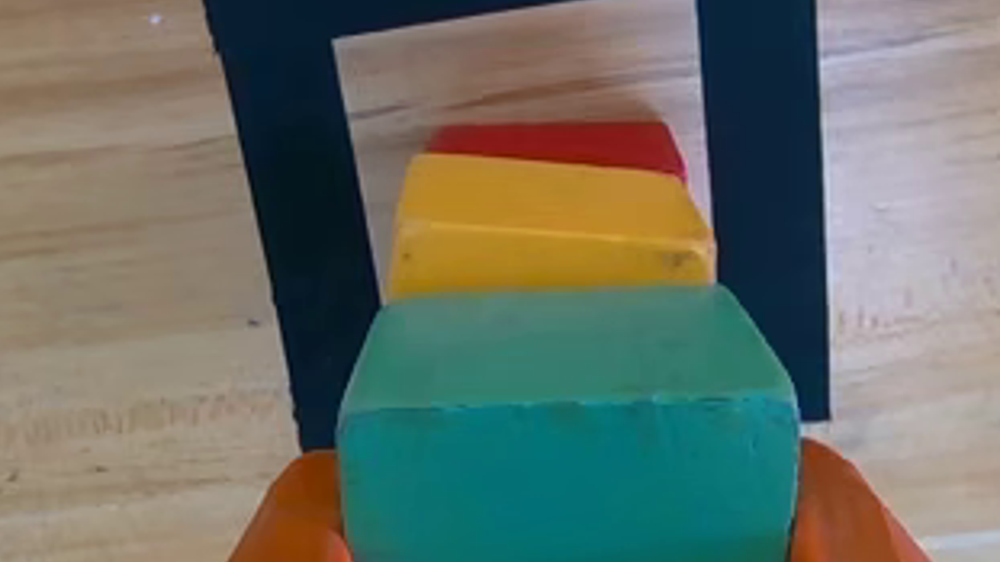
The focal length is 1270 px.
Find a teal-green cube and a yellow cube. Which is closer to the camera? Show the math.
Teal-green cube: at (564, 457), depth ≈ 11.7 cm
Yellow cube: at (487, 223), depth ≈ 15.5 cm
Depths: 11.7 < 15.5
Answer: teal-green cube
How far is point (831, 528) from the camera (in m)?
0.120
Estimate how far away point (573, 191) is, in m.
0.168
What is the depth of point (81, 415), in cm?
24.7
